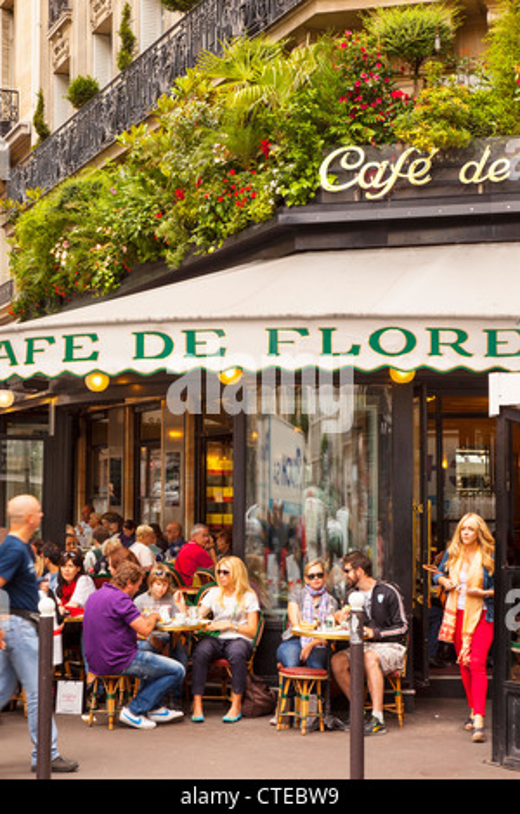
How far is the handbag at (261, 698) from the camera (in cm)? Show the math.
Endpoints: (253, 674), (253, 718)
Actual span ≈ 35.9 cm
Span in the image = 718 − 674 = 44 px
Focal length ≈ 1230 px
Distance = focal length × actual span / span in the image = 1230 × 35.9 / 44 = 1003.6 cm
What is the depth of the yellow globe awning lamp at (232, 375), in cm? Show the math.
Endpoints: (219, 379), (242, 373)
Actual span ≈ 21.4 cm
Span in the image = √((242 − 219)² + (379 − 373)²) = 24 px
Distance = focal length × actual span / span in the image = 1230 × 21.4 / 24 = 1096.8 cm
